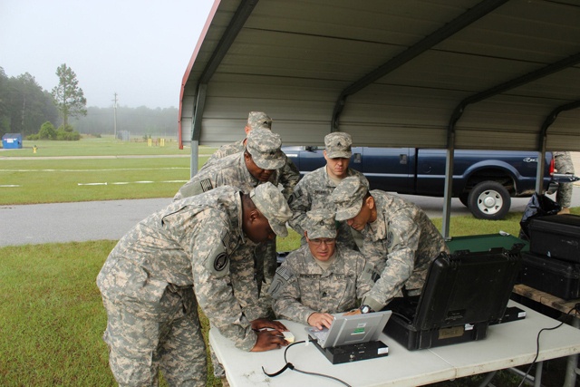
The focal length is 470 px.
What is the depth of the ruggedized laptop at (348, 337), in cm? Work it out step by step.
Edge pixels: (305, 328), (388, 320)
Actual span ≈ 36.0 cm
Span in pixels = √((388 - 305)² + (328 - 320)²) = 83 px
Depth = focal length · actual span / span in pixels = 470 · 36.0 / 83 = 203.9 cm
